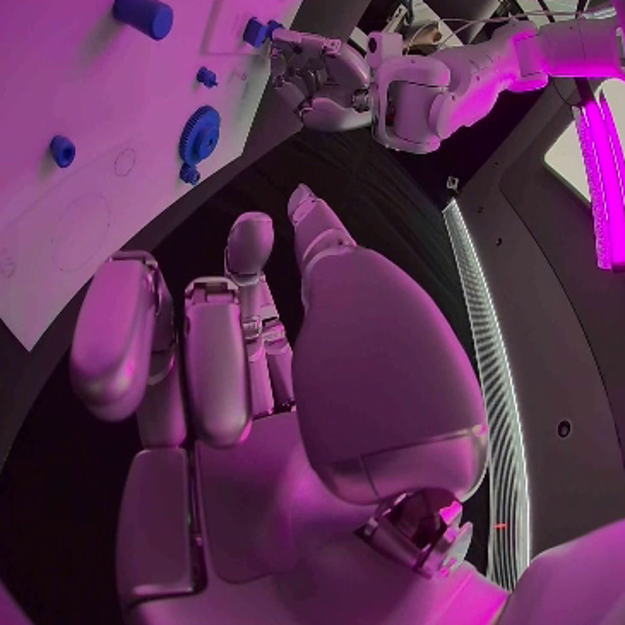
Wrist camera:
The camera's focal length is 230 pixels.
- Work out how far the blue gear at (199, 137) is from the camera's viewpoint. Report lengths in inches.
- Its depth is about 8.0 inches.
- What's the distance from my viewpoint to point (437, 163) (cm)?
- Point (437, 163) sits about 217.8 centimeters away.
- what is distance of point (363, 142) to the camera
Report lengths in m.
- Roughly 1.966 meters.
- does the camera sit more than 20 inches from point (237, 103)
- No
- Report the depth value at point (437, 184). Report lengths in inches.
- It's 89.7 inches away.
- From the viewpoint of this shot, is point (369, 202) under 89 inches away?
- Yes
